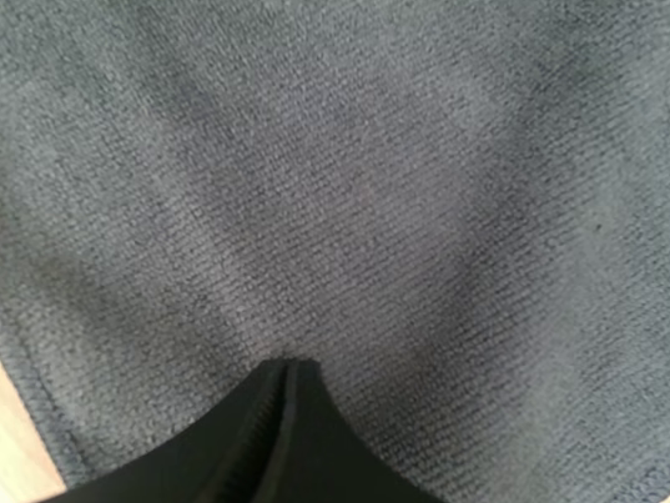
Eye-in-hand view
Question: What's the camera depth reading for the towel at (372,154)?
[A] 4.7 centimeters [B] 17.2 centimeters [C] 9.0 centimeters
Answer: B

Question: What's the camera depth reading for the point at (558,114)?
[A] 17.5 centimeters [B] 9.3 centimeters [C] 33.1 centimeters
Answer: A

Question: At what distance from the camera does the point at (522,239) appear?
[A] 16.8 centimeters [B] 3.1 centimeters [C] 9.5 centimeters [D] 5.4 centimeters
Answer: A

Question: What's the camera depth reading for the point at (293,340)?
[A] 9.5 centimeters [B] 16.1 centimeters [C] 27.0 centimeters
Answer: B

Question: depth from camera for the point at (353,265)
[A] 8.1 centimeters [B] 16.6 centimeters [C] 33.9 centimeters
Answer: B

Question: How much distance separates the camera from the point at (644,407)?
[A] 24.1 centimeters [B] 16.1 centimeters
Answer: B

